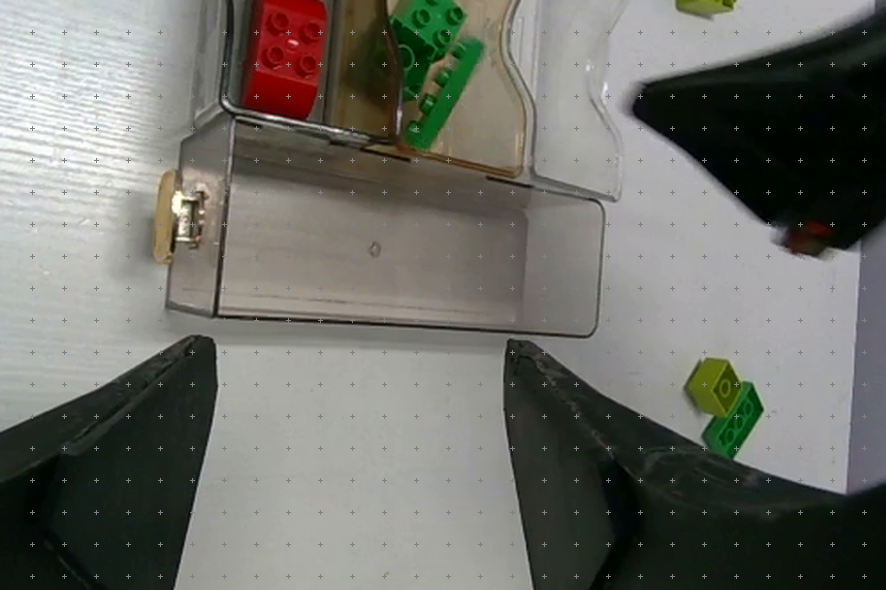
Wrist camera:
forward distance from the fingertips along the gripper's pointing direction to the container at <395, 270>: 0.17 m.
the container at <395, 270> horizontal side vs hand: Right.
